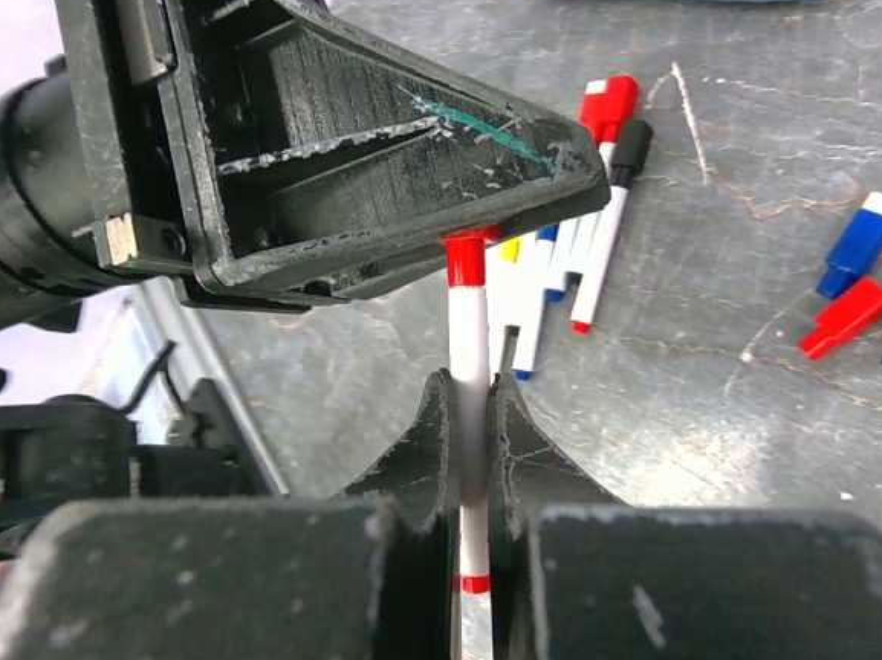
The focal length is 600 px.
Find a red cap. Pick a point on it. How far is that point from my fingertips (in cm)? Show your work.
Where the fingertips would meet: pixel (478, 391), depth: about 14.9 cm
Red cap: pixel (864, 303), depth: about 20.6 cm
Ahead = object depth - fingertip depth = 20.6 - 14.9 = 5.7 cm
Right of the fingertips: about 13.3 cm
Down from the fingertips: about -2.4 cm
Total distance = sqrt(ahead^2 + right^2 + down^2) = sqrt(5.7^2 + 13.3^2 + (-2.4)^2) = 14.7 cm
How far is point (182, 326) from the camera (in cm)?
53.3
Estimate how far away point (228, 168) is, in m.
0.126
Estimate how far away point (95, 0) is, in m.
0.130
